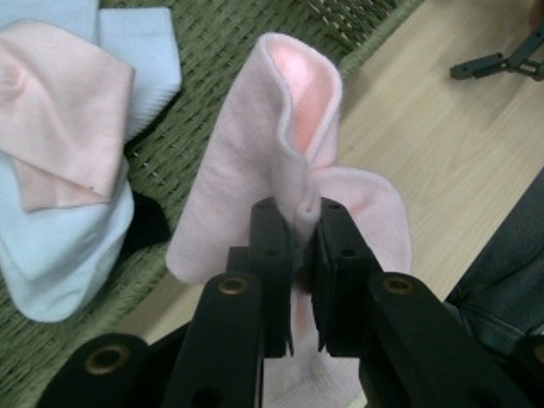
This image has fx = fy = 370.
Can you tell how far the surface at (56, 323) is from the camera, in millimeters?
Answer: ~232 mm
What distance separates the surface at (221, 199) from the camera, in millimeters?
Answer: ~119 mm
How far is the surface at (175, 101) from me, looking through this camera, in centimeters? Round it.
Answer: ~27 cm
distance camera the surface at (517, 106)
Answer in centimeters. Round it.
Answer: ~36 cm
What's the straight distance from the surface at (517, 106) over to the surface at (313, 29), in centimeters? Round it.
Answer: ~22 cm
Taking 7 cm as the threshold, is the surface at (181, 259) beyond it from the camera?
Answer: yes
